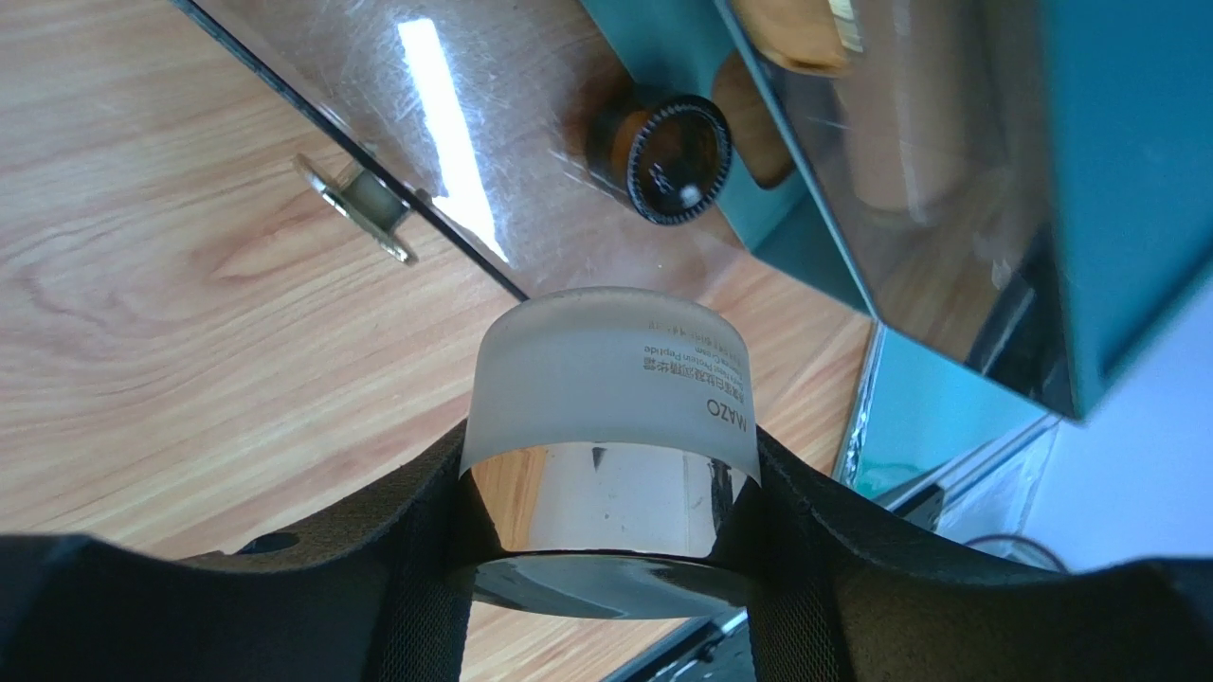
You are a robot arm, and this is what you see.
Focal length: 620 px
true width of the dark round jar	2.1in.
